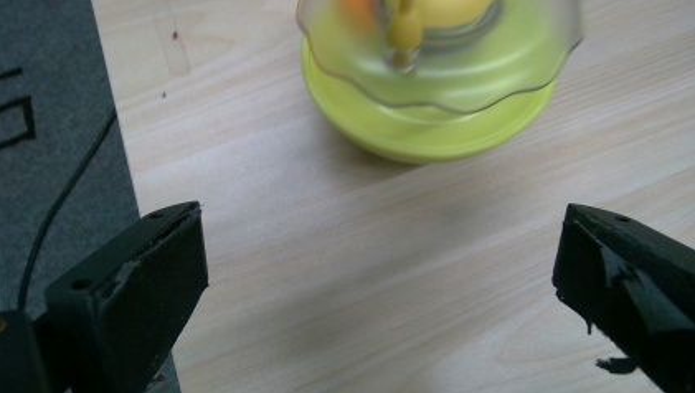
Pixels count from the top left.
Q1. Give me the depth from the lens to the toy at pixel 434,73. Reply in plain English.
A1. Looks like 9.4cm.

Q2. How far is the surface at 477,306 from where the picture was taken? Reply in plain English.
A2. About 13.7cm.

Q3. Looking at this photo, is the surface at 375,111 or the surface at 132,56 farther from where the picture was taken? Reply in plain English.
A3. The surface at 132,56, by depth.

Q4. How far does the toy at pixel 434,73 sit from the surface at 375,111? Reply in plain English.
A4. roughly 2.5cm

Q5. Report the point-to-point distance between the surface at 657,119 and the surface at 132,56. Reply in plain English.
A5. Around 24.2cm.

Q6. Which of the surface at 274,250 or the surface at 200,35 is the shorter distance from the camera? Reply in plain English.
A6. The surface at 274,250.

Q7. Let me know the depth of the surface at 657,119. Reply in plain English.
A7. About 15.8cm from the camera.

